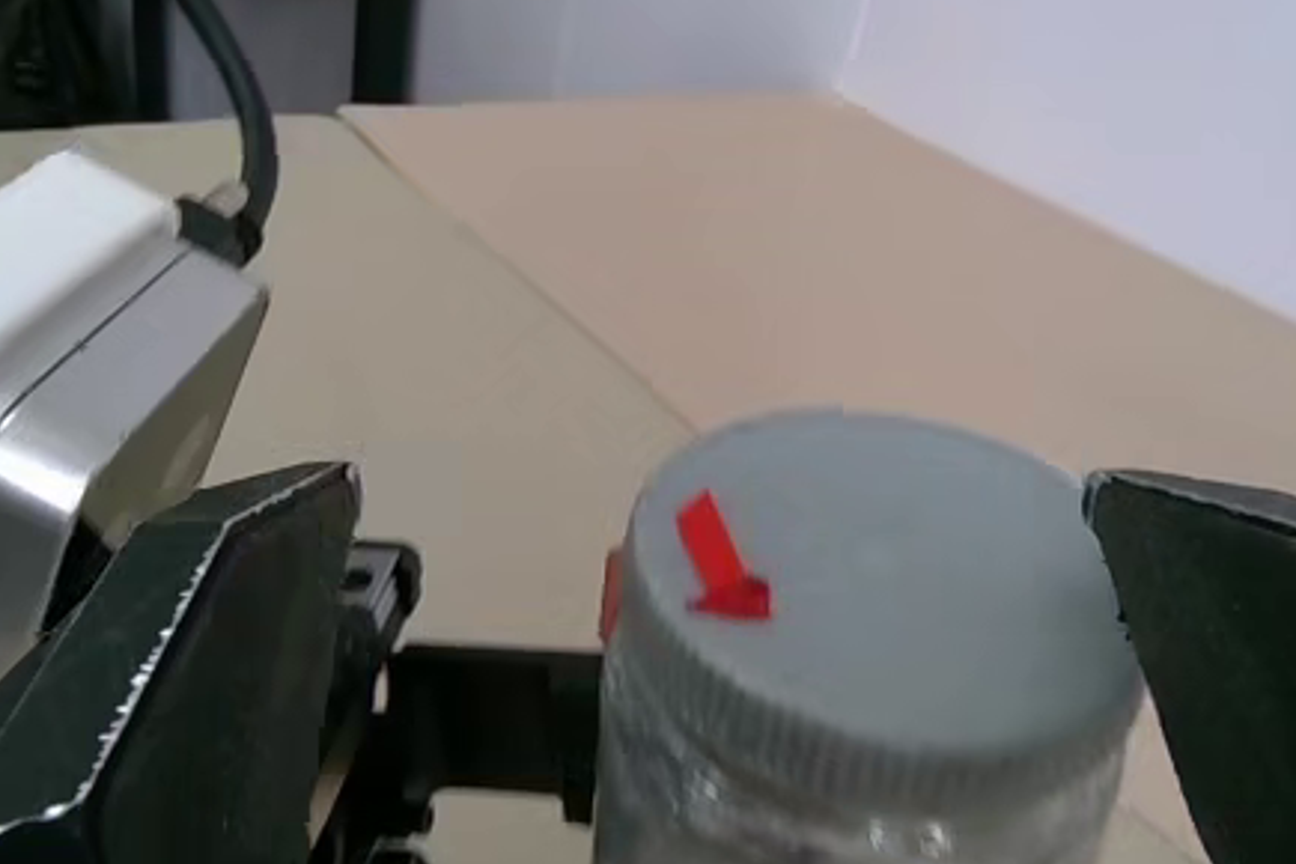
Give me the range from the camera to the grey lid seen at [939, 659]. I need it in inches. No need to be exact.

about 4 inches

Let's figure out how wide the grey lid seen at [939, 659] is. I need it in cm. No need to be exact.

about 4 centimetres

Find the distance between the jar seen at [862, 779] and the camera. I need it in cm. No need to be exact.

about 9 centimetres

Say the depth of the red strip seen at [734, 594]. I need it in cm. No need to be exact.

about 10 centimetres

